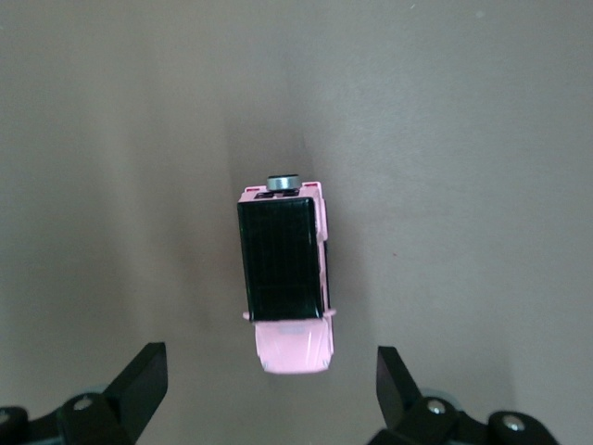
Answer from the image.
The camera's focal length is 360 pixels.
[request] how far away is the point at (422,133) from the camera in this shot
[A] 23.6 centimetres
[B] 7.2 centimetres
[C] 13.0 centimetres
[D] 42.6 centimetres
[reply] [A]
[request] Any idea how far the point at (422,133) is from the point at (241,141)?
[A] 12.0 centimetres
[B] 52.2 centimetres
[C] 25.1 centimetres
[reply] [A]
[request] Length of the straight line joining the point at (154,262) and the point at (504,123)?
[A] 17.4 centimetres
[B] 25.7 centimetres
[reply] [B]
[request] how far away is the point at (241,141) from the camera in this shot
[A] 6.7 centimetres
[B] 24.3 centimetres
[C] 15.8 centimetres
[D] 10.3 centimetres
[reply] [B]
[request] What is the depth value of the point at (48,31)?
[A] 9.7 centimetres
[B] 24.0 centimetres
[C] 6.1 centimetres
[D] 15.2 centimetres
[reply] [B]
[request] Guess how far the point at (504,123) is from the lens.
[A] 23.2 centimetres
[B] 41.0 centimetres
[C] 13.1 centimetres
[reply] [A]
[request] How far away does the point at (229,185) sit from the point where this was shot?
[A] 17.1 centimetres
[B] 11.8 centimetres
[C] 24.7 centimetres
[reply] [C]
